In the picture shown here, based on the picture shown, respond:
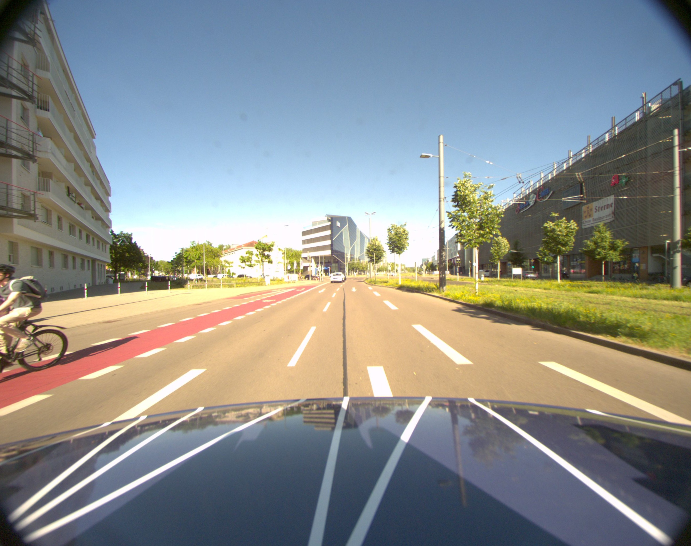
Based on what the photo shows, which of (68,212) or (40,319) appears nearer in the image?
(40,319)

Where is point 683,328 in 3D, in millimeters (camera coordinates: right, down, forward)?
(8752, 1378, 6315)

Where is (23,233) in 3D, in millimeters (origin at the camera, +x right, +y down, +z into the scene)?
(-18930, -2496, 14210)

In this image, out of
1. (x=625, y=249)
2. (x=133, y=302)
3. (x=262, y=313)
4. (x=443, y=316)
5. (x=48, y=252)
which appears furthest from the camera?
(x=625, y=249)

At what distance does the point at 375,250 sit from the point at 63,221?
31294 millimetres

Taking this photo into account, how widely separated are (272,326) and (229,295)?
44.4 ft

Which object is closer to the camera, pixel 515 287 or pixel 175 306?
pixel 175 306

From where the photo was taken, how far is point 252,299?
17083 millimetres

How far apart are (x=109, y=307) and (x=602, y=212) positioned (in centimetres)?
6133

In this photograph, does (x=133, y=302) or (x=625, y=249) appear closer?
(x=133, y=302)

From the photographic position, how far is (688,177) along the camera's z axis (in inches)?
1142

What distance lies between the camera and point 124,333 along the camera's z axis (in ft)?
25.2

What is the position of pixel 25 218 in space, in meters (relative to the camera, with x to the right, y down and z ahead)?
(-17.70, -3.15, 13.36)

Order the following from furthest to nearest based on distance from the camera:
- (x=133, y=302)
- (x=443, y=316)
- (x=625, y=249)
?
(x=625, y=249) → (x=133, y=302) → (x=443, y=316)

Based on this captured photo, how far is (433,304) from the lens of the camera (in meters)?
11.6

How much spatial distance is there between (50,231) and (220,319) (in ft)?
65.1

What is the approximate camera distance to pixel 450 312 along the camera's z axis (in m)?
9.33

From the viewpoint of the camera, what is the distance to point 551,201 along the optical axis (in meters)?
53.9

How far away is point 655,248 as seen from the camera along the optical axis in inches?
1278

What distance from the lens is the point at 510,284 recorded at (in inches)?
954

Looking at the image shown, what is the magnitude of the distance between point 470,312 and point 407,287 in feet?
34.5

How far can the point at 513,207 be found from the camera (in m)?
78.9

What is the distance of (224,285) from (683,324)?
3158 centimetres
